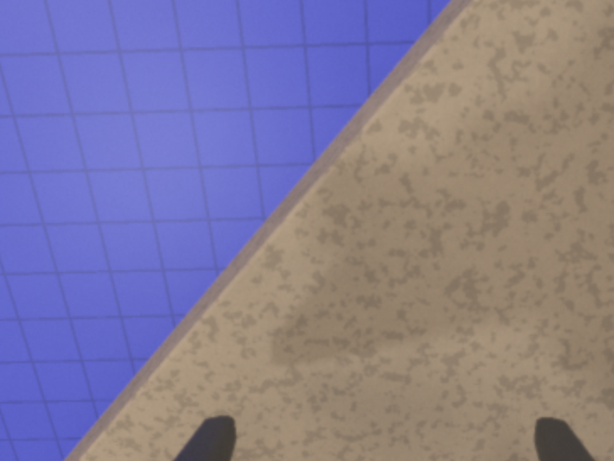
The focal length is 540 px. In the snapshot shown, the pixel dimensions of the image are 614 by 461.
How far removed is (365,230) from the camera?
3.76 inches

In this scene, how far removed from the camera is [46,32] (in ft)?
0.377

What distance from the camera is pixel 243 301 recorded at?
0.105m

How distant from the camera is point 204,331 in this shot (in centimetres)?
11.0

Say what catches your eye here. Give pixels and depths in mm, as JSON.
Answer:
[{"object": "box", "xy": [511, 260], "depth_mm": 94}]

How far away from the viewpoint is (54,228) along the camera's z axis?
13.5 centimetres

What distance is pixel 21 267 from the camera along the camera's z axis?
0.462 feet

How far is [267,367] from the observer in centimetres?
11.1

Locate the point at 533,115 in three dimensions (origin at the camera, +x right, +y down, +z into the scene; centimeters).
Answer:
(3.7, -1.9, 8.2)

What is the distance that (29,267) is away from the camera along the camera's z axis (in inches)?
5.53

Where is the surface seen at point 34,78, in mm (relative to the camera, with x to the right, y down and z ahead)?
(-56, -32, 120)
